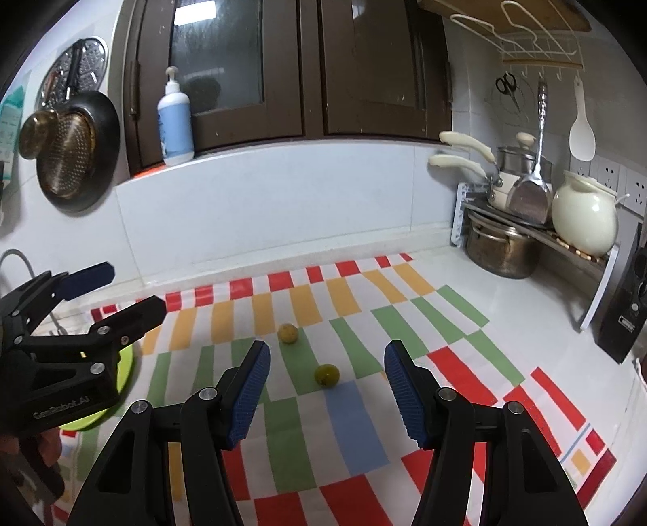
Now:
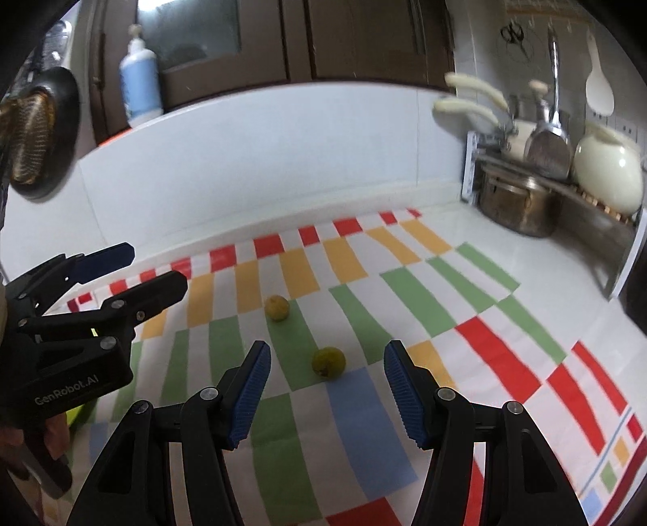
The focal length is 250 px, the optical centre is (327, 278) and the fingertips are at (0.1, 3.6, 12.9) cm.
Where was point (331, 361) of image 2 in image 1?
[329, 374]
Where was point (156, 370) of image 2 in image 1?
[184, 377]
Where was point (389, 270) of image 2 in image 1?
[378, 308]
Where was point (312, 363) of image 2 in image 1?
[315, 375]
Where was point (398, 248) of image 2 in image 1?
[388, 288]
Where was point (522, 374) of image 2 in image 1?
[481, 393]
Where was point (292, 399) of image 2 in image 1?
[298, 401]
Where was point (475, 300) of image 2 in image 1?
[447, 333]
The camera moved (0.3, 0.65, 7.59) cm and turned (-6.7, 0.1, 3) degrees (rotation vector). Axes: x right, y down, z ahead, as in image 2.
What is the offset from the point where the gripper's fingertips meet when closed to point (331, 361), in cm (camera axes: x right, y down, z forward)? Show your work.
In image 1: (329, 374)
Lens distortion: too large to triangulate
Depth by eye ≈ 19.3 cm
Right of the camera ≈ 0.3 cm
Down from the camera ≈ 6.6 cm
From the fingertips = (right, down, depth) − fingertips = (0.3, 6.6, 19.3) − (0.1, 3.6, 12.9) = (0.2, 3.0, 6.4) cm
If I closed now, would that point be between the fingertips? no
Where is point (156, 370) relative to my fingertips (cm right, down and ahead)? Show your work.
In image 1: (184, 377)
Lens distortion: too large to triangulate
Depth by eye ≈ 21.1 cm
Right of the camera ≈ -18.6 cm
Down from the camera ≈ 9.9 cm
From the fingertips = (right, down, depth) − fingertips = (-18.6, 9.9, 21.1) − (0.1, 3.6, 12.9) = (-18.7, 6.3, 8.2) cm
If I closed now, would that point be between the fingertips? no
